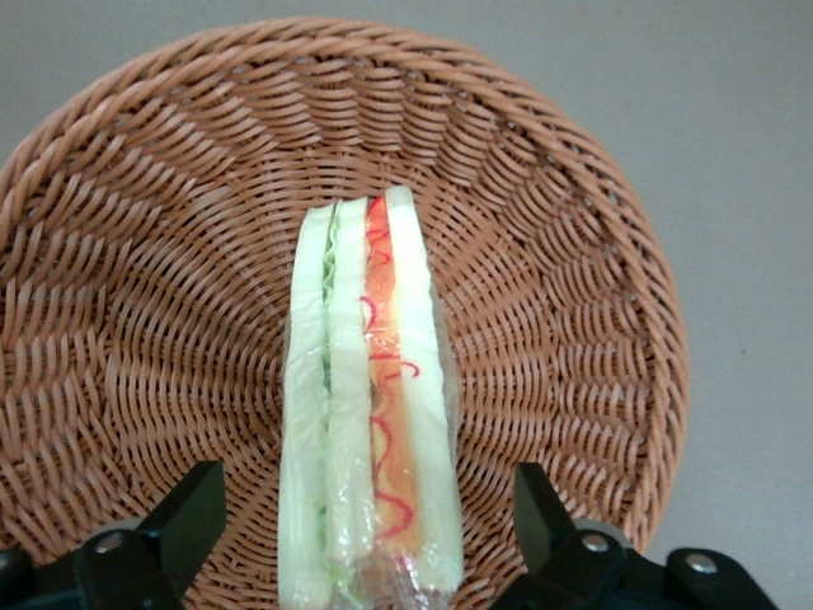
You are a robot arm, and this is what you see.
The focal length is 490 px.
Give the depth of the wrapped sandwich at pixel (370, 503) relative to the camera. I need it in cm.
~12.8 centimetres
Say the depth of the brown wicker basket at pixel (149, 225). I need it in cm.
~22.1 centimetres
